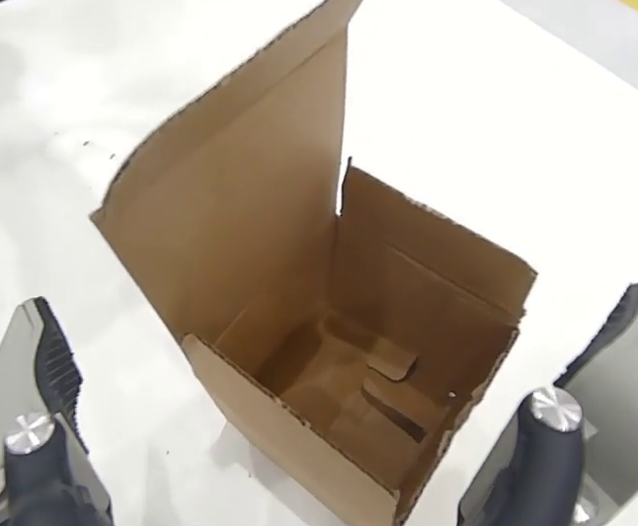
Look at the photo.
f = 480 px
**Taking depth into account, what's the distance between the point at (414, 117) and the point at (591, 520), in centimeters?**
29.1 centimeters.

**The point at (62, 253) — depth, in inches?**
10.5 inches.

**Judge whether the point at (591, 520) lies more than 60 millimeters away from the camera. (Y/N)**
Y.

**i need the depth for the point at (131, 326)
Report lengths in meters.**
0.247 meters.

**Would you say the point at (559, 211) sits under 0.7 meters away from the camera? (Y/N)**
Y.

